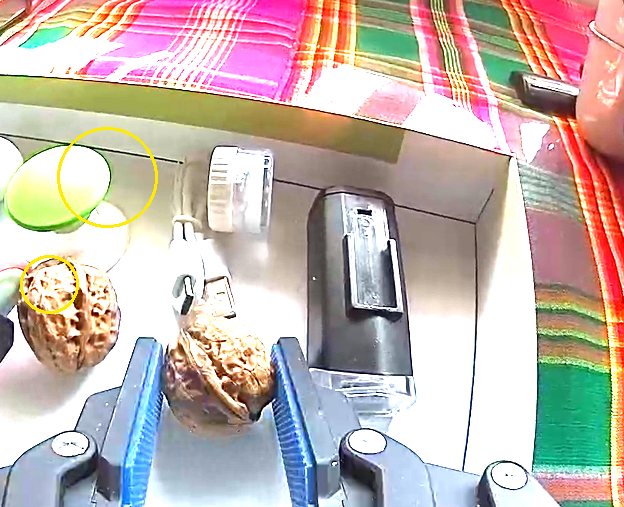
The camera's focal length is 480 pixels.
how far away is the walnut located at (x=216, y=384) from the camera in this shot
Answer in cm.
10.2
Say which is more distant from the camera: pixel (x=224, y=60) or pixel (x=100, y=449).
pixel (x=224, y=60)
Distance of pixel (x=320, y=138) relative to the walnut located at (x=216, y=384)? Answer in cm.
8.6
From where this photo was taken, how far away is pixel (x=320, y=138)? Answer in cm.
15.1
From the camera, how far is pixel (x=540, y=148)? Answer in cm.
20.7
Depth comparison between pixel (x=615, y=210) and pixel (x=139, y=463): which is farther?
pixel (x=615, y=210)
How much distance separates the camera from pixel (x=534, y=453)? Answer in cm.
12.5
